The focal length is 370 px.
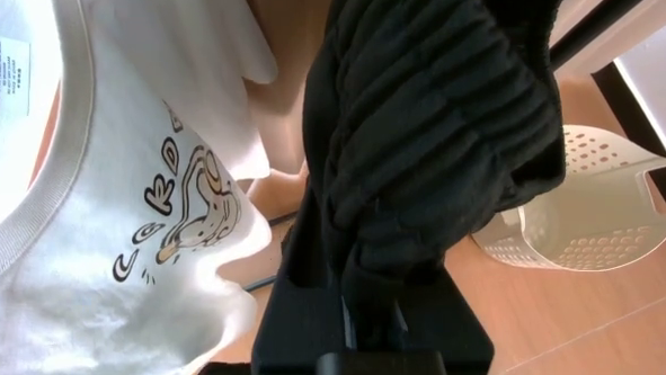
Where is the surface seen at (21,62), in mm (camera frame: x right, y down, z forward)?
(-138, -56, 159)

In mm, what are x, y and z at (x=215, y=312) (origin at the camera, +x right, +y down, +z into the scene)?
(-166, 179, 513)

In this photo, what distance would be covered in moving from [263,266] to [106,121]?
932 millimetres

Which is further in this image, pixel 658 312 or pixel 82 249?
pixel 658 312

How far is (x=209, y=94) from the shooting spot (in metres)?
0.41

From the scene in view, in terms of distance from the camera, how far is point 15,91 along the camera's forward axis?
0.16 metres

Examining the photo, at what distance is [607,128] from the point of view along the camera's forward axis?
4.431 ft

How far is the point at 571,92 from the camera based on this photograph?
4.599 ft

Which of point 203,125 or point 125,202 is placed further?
point 203,125

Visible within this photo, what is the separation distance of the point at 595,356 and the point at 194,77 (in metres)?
1.35

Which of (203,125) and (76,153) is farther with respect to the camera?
(203,125)

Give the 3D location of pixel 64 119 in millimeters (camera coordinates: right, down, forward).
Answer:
(-139, -35, 185)

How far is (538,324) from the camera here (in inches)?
44.09

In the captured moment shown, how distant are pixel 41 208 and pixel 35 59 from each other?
0.07m

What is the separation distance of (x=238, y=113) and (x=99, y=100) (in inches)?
11.98

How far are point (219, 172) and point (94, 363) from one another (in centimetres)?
27.1

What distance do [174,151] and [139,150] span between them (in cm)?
5.4

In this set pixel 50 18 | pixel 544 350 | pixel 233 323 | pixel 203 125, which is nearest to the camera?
pixel 50 18

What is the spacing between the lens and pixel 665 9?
3.395ft

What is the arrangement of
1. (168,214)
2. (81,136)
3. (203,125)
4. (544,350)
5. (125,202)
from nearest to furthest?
(81,136), (125,202), (168,214), (203,125), (544,350)

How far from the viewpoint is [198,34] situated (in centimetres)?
34.4

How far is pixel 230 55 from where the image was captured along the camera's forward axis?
1.361ft

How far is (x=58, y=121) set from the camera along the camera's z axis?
18.1 cm
